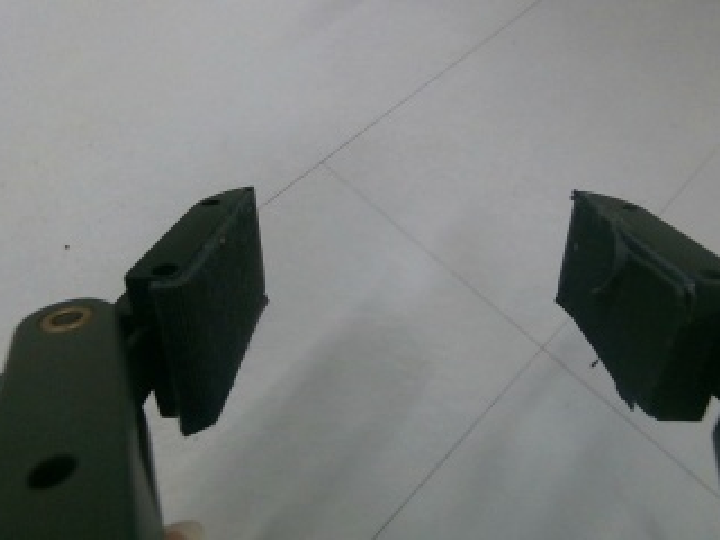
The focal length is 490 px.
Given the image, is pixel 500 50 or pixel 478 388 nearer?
pixel 478 388

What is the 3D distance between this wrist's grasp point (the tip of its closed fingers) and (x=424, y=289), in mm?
41

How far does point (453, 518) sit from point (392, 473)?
0.058 ft

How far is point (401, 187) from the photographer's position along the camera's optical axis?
0.163 m

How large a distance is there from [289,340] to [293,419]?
0.87 inches

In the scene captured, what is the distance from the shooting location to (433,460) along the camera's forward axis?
0.123 m

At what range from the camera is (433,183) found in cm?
16.3

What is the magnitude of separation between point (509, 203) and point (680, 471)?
8.8cm

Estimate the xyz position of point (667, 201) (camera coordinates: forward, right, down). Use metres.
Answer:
(0.154, 0.100, -0.022)

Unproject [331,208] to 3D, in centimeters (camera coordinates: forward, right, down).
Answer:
(16.0, -0.9, -2.0)

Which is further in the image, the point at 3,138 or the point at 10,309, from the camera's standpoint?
the point at 3,138

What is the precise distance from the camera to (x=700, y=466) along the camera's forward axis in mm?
118

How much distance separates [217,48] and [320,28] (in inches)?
1.68

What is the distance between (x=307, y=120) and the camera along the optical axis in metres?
0.178

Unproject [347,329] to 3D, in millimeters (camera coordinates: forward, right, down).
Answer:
(141, -3, 17)

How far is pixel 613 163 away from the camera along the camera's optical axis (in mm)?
163

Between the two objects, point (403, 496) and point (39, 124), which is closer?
point (403, 496)

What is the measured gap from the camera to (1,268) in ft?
0.507

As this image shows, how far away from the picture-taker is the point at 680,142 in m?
0.165

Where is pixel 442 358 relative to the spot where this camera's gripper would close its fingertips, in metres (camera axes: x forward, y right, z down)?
(0.028, 0.014, 0.029)

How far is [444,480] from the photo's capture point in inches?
4.75

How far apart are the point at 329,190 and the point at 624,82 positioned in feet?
0.392

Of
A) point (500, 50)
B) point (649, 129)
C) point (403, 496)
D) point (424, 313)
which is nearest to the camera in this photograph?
point (403, 496)

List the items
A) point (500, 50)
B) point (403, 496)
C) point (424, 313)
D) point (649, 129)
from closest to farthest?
point (403, 496) → point (424, 313) → point (649, 129) → point (500, 50)

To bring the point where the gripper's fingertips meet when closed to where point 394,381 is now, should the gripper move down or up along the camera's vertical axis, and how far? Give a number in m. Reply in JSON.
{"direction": "down", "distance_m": 0.035}

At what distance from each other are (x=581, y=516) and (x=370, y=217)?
101 millimetres

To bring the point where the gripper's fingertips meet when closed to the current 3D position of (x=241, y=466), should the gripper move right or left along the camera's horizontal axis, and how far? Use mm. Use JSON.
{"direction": "left", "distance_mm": 39}
